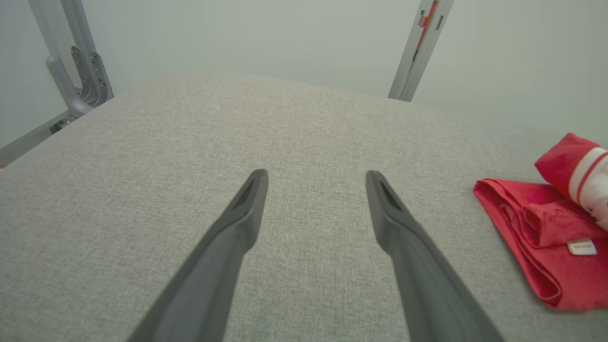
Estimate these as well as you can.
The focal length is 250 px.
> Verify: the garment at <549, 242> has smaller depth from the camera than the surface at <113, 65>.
Yes.
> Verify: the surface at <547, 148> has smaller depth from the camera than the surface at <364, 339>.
No.
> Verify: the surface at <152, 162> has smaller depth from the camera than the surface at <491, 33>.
Yes.
